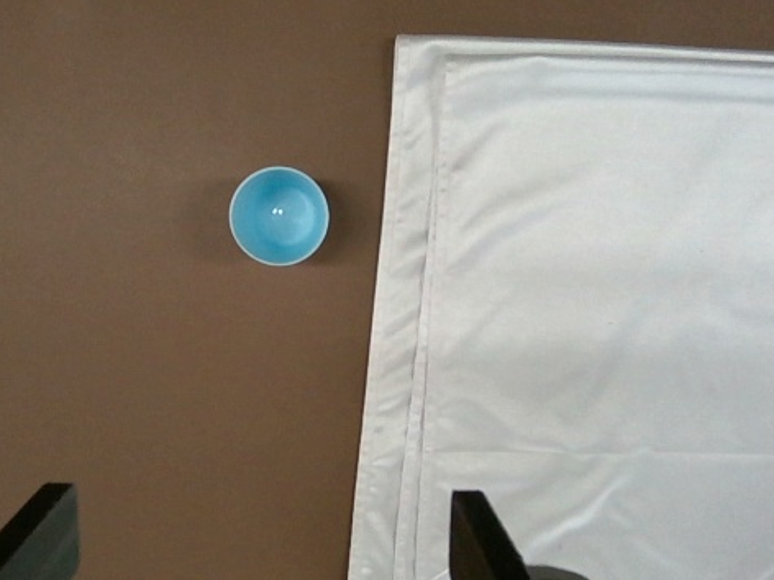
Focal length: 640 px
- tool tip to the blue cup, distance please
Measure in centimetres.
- 42.8 cm
